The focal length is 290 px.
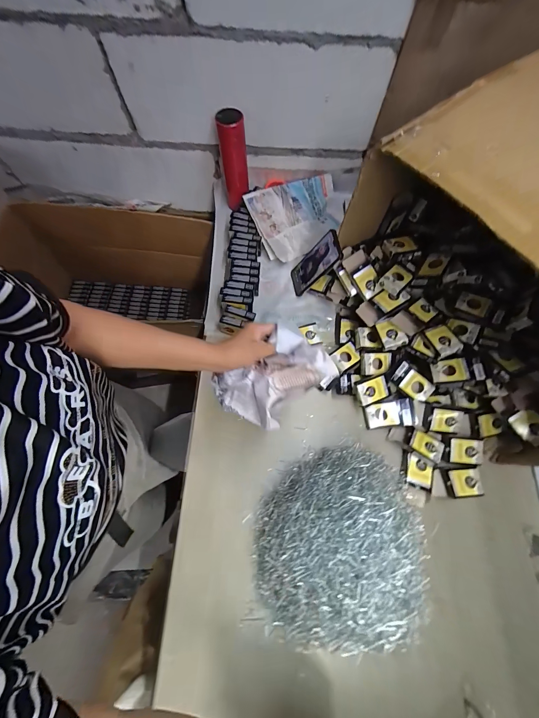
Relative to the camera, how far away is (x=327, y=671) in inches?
20.04

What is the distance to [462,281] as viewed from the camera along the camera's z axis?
0.61 metres

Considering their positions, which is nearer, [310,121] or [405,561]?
[405,561]

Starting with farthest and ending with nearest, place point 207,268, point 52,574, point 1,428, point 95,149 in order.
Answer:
point 207,268
point 95,149
point 52,574
point 1,428

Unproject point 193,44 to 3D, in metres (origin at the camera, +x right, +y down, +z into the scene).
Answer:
(-0.152, -0.633, 0.585)

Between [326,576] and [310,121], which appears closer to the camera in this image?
[326,576]

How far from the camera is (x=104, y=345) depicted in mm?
408

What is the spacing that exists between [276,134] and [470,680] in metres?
1.19

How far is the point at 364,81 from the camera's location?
0.61 metres

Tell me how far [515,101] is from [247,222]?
53.5cm

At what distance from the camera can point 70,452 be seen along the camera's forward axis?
0.27 meters

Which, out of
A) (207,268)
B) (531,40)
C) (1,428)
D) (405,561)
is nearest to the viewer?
(1,428)

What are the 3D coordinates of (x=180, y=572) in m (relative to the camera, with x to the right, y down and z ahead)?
(-0.155, 0.374, 0.511)

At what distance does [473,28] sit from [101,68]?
73.9 centimetres

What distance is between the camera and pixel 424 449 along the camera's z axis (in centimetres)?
58.1

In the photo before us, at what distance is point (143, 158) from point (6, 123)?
0.32m

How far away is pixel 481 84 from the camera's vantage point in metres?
0.46

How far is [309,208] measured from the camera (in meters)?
0.79

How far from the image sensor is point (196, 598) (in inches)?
19.66

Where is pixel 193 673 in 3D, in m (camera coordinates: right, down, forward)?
(-0.132, 0.545, 0.504)

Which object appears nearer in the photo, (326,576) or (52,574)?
(52,574)

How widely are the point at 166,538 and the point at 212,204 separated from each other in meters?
1.28

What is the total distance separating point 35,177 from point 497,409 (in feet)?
4.38
